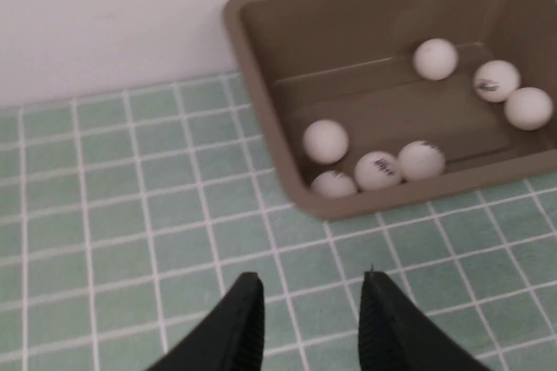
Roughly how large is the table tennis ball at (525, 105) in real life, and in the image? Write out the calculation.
Physical size: about 4.2 cm
Endpoints: (512, 92), (545, 124)
Size in the image = sqrt((545 - 512)^2 + (124 - 92)^2) = 46 px
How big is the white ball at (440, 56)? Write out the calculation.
Physical size: about 4.3 cm
Endpoints: (416, 69), (455, 49)
Size in the image = sqrt((455 - 416)^2 + (69 - 49)^2) = 44 px
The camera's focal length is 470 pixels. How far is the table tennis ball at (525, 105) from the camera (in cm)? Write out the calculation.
Depth = focal length * physical size / size in the image = 470 * 4.2 / 46 = 42.9 cm
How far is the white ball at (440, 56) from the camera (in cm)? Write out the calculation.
Depth = focal length * physical size / size in the image = 470 * 4.3 / 44 = 45.9 cm
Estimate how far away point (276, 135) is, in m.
0.335
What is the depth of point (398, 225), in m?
0.407
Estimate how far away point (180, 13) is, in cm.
40.3
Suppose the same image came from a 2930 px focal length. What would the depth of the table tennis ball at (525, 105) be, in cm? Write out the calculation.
Depth = focal length * physical size / size in the image = 2930 * 4.2 / 46 = 267.5 cm
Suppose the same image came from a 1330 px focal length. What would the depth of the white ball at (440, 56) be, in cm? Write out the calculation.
Depth = focal length * physical size / size in the image = 1330 * 4.3 / 44 = 130.0 cm
